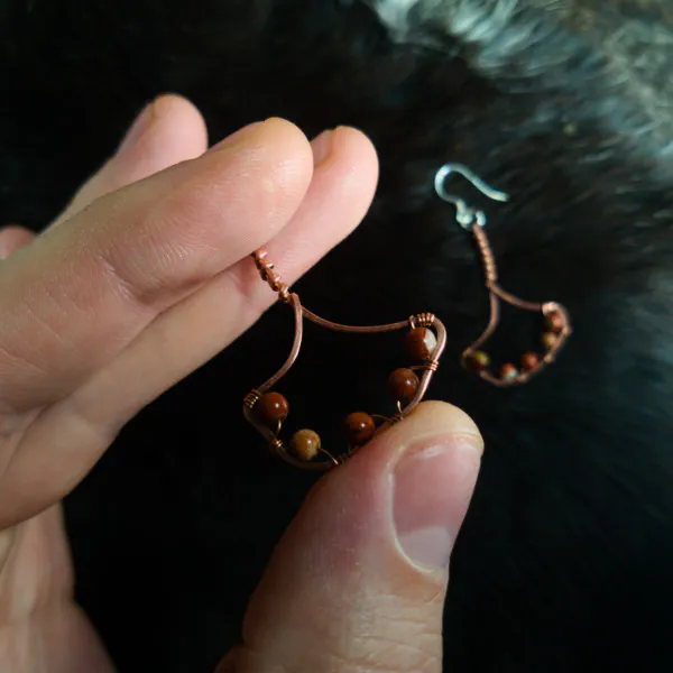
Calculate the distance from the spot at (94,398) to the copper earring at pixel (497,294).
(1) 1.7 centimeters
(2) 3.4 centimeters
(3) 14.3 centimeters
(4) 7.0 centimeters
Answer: (4)
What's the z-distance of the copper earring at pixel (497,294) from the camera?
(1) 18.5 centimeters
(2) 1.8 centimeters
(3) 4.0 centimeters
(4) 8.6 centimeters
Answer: (1)
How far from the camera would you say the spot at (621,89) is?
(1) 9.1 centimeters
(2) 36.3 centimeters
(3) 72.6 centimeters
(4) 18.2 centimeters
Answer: (4)
